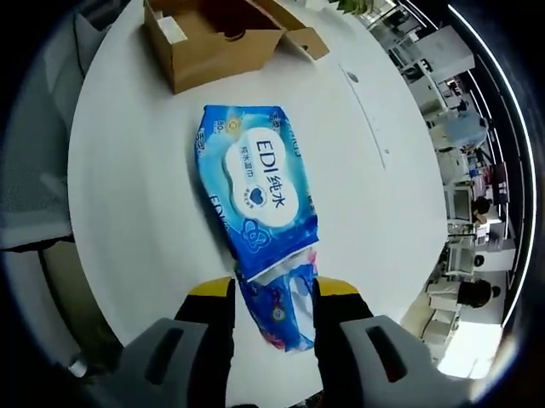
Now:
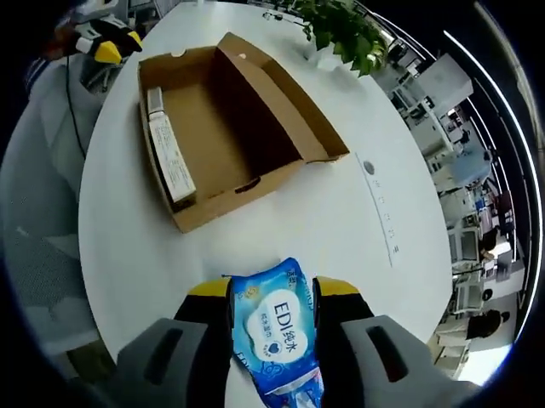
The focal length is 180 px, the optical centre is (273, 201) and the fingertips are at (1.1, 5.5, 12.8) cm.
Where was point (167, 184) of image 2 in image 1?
[162, 31]
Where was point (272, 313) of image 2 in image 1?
[255, 149]
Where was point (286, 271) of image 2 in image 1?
[269, 114]
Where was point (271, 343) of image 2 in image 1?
[253, 188]
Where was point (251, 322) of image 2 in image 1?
[230, 155]
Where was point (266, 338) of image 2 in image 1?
[247, 179]
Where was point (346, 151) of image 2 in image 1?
[326, 51]
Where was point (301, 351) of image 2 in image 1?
[290, 212]
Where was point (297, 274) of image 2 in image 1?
[281, 117]
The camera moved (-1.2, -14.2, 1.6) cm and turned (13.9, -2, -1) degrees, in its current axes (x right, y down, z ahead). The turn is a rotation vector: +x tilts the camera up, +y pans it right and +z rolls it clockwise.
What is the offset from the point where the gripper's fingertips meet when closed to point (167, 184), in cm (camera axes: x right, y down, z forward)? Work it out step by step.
Same point in image 1: (162, 31)
Lens distortion: too large to triangulate
Depth ~ 16.2 cm
Right of the camera ~ -10.9 cm
Down from the camera ~ -1.8 cm
Offset = (right, down, depth) - fingertips = (-10.9, -1.8, 16.2) - (1.1, 5.5, 12.8) = (-12.0, -7.3, 3.4) cm
Would the fingertips close on that exact spot? no
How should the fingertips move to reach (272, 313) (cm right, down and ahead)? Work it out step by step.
Same point in image 1: (255, 149)
Lens distortion: too large to triangulate
Depth ~ 18.2 cm
Right of the camera ~ 0.0 cm
Down from the camera ~ 13.2 cm
Offset = (right, down, depth) - fingertips = (0.0, 13.2, 18.2) - (1.1, 5.5, 12.8) = (-1.1, 7.7, 5.4) cm
Would the fingertips close on that exact spot? no
